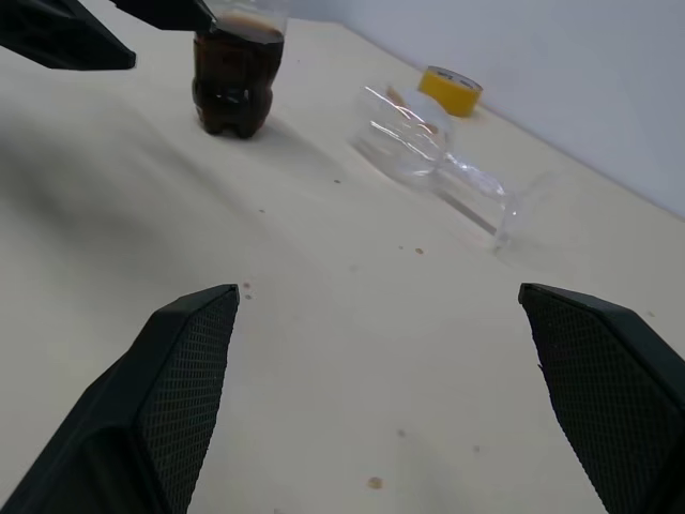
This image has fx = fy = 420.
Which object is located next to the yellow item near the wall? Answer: A clear plastic object
What distance is point (241, 61) from the camera at? Give it in m. Roughly is fine. Return JSON. Answer: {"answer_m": 0.29}
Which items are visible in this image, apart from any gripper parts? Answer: A bottle of dark liquid, a clear plastic object and a roll of yellow tape
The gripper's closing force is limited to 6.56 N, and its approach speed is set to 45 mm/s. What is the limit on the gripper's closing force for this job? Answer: The gripper's closing force is limited to 6.56 N.
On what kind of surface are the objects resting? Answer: A pale, stained tabletop
